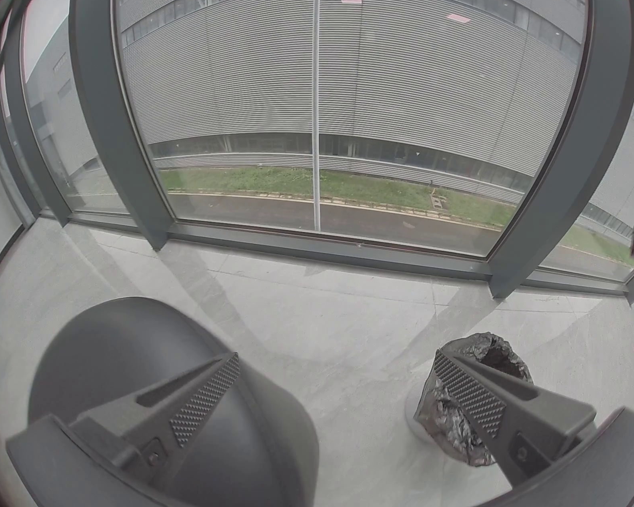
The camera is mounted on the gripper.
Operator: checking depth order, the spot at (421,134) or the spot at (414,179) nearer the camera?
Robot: the spot at (421,134)
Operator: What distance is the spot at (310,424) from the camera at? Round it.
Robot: around 17 in
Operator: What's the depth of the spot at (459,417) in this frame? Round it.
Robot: around 9 in
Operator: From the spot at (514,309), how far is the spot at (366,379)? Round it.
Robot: around 25 in
